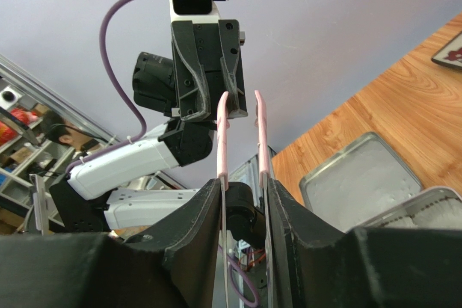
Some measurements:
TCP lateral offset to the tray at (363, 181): 212 mm to the right
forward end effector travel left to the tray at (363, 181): 188 mm
